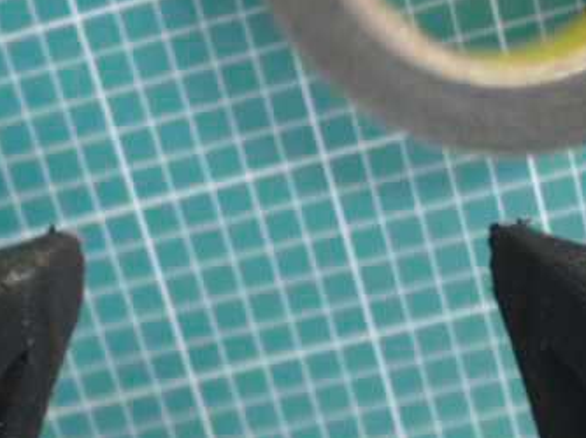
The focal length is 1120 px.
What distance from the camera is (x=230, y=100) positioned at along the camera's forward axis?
0.27 metres

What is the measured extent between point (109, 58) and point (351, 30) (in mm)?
65

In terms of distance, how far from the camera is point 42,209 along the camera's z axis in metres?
0.28

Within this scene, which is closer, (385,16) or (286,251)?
(385,16)

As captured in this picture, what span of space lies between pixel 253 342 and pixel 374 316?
0.03 metres

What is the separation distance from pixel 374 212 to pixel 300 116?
31 mm

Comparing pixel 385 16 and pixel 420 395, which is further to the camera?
pixel 420 395

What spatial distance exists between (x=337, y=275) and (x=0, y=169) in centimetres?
8.9

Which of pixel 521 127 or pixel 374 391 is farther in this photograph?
pixel 374 391

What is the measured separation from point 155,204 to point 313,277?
4.4 cm

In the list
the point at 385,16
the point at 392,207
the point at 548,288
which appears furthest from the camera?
the point at 392,207

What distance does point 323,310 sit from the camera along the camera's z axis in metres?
0.29

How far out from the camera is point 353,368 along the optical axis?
29.2 cm

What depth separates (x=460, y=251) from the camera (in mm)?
281

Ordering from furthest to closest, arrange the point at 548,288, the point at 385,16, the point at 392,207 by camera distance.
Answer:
the point at 392,207 > the point at 385,16 > the point at 548,288

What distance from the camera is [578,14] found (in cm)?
26.3

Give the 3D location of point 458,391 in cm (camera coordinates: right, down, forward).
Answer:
(4.3, 4.5, 29.2)

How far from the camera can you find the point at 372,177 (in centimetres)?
27.7

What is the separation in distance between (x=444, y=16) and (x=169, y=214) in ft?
0.28

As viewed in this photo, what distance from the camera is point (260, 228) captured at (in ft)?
0.93

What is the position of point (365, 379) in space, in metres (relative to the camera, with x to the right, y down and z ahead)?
(0.019, 0.042, 0.292)

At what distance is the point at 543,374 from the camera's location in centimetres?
14.3

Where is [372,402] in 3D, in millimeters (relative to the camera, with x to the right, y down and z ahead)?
(21, 48, 294)
